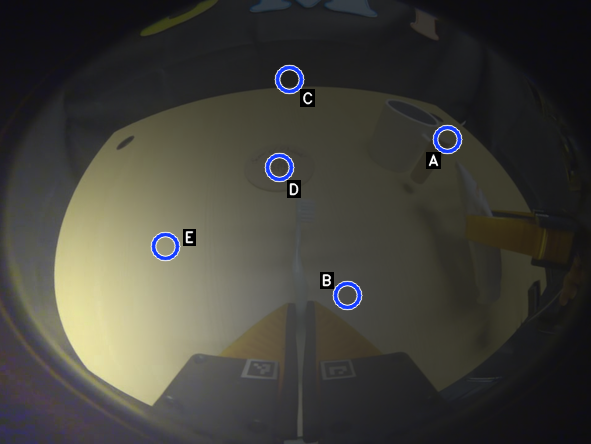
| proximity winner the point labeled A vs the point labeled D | the point labeled A |
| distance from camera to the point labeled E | 8.1 inches |
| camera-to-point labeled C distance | 20.4 inches |
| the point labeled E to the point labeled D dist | 7.9 inches |
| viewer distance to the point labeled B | 7.3 inches |
